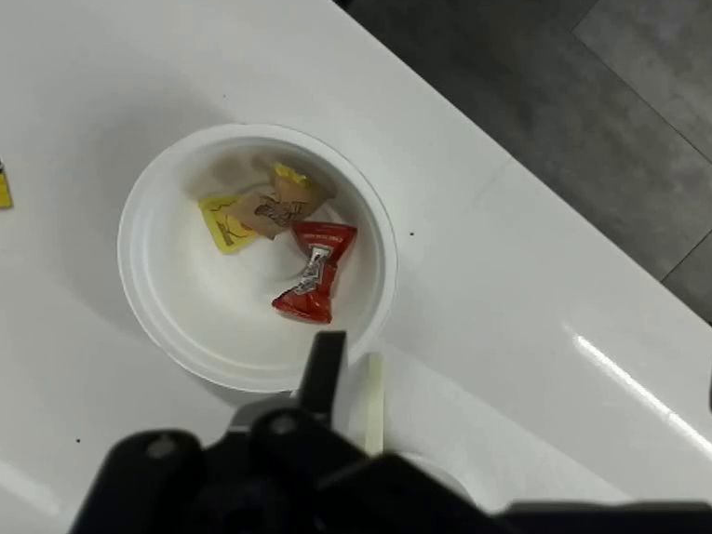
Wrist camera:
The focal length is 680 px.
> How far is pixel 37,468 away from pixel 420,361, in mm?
About 282mm, straight-line.
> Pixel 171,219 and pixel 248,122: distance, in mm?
The distance is about 74mm.
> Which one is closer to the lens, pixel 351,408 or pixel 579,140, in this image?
Pixel 351,408 sits closer.
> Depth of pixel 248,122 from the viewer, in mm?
It's about 418mm away.
